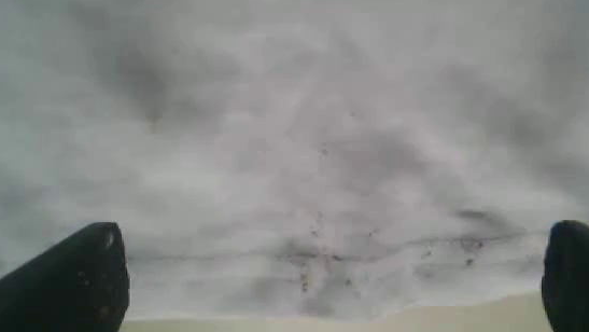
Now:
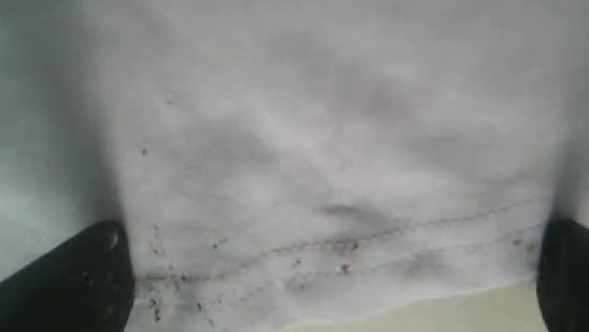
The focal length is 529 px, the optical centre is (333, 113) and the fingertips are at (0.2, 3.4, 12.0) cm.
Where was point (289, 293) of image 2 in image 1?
[417, 278]
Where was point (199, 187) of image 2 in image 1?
[364, 184]
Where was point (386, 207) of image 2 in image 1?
[510, 216]
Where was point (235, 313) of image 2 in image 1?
[374, 290]
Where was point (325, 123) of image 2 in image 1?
[472, 141]
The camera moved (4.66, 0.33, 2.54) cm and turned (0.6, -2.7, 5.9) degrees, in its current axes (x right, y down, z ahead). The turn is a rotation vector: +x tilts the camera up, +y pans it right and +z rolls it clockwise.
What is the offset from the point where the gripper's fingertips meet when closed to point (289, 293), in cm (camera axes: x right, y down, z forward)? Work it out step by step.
Match in image 1: (417, 278)
Lens distortion: small
Corrected for the turn = (417, 278) rotated by (-0.6, 2.7, -5.9) degrees = (460, 275)
Shift in x = 460 − 289 = 171 px
Pixels from centre = 460 − 333 = 127 px
Depth = (focal length × move right − pixels from centre × move ahead) / shift = (529 × 4.66 − 127 × 2.54) / 171 = (2465.14 − 322.58) / 171 = 2142.56 / 171 = 12.5 cm
Right of the camera = (x − centre x) × depth / focal length = (289 − 333) × 12.5 / 529 = -1.0 cm
Down from the camera = (y − centre y) × depth / focal length = (293 − 113) × 12.5 / 529 = 4.3 cm
From the fingertips = (right, down, depth) − fingertips = (-1.0, 4.3, 12.5) − (0.2, 3.4, 12.0) = (-1.2, 0.9, 0.5) cm
Would the fingertips close on that exact spot? maybe
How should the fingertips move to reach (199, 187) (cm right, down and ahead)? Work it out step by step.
Match in image 1: (364, 184)
Lens distortion: small
Corrected for the turn = (364, 184) rotated by (-0.6, 2.7, -5.9) degrees = (397, 185)
Shift in x = 397 − 199 = 198 px
Pixels from centre = 397 − 333 = 64 px
Depth = (focal length × move right − pixels from centre × move ahead) / shift = (529 × 4.66 − 64 × 2.54) / 198 = (2465.14 − 162.56) / 198 = 2302.58 / 198 = 11.6 cm
Right of the camera = (x − centre x) × depth / focal length = (199 − 333) × 11.6 / 529 = -2.9 cm
Down from the camera = (y − centre y) × depth / focal length = (187 − 113) × 11.6 / 529 = 1.6 cm
From the fingertips = (right, down, depth) − fingertips = (-2.9, 1.6, 11.6) − (0.2, 3.4, 12.0) = (-3.1, -1.8, -0.4) cm
Would the fingertips close on that exact spot? maybe
